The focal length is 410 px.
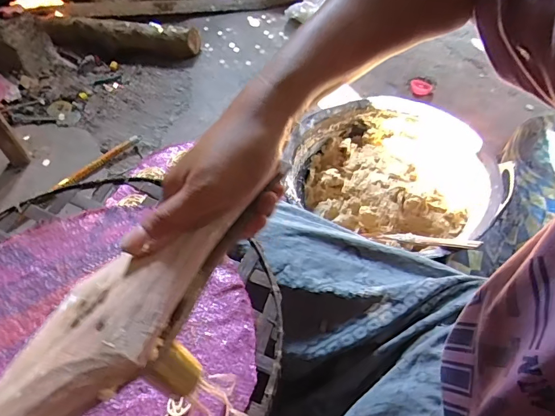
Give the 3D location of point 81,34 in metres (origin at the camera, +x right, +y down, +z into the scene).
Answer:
(-0.638, -0.565, 1.329)

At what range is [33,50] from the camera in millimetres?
1291

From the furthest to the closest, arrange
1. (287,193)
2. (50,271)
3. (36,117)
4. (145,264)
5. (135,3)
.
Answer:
1. (135,3)
2. (36,117)
3. (287,193)
4. (50,271)
5. (145,264)

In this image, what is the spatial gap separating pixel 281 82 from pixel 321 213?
0.68 meters

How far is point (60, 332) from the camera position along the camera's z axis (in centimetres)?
22.6

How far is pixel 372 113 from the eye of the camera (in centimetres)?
94.2

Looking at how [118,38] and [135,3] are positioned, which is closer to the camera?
[118,38]

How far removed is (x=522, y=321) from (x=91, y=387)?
267 mm

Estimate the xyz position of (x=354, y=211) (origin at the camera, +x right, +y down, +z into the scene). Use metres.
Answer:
(0.167, 0.007, 0.885)

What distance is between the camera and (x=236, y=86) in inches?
49.47

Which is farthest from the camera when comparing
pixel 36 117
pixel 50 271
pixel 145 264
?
pixel 36 117

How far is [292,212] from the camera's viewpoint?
1.769 feet

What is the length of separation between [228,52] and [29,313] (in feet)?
3.75

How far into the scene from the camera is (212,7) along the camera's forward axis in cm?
153.1

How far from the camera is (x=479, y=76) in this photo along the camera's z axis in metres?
1.24

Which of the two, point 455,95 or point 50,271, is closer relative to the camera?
point 50,271

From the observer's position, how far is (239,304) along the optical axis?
414 mm

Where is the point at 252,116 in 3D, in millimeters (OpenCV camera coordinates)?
(-15, -55, 244)

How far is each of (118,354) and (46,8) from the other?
63.53 inches

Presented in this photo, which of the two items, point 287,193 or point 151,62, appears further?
point 151,62

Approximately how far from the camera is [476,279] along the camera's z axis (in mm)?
480

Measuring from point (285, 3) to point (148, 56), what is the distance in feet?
1.78

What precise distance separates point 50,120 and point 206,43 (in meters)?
0.56
